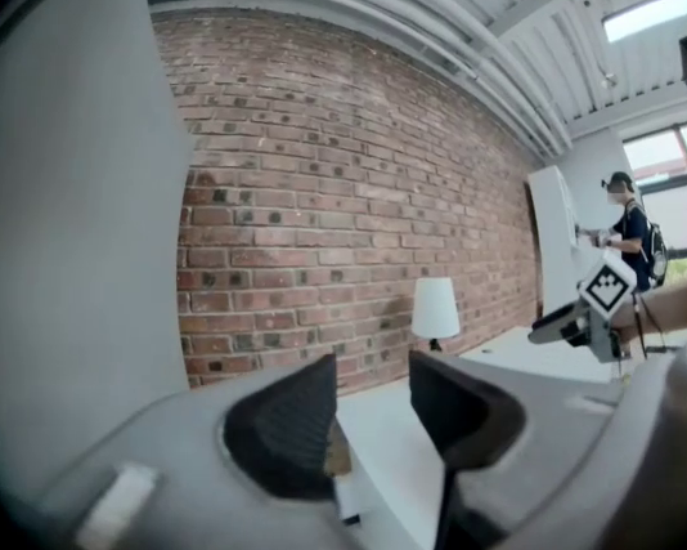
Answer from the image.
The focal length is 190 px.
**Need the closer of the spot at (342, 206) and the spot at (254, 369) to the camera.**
The spot at (254, 369)

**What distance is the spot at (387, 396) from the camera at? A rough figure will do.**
~0.57 m

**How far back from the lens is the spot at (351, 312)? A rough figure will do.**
~0.61 m

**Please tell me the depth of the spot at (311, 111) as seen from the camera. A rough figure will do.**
~0.56 m

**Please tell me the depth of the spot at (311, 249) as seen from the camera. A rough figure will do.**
~0.57 m

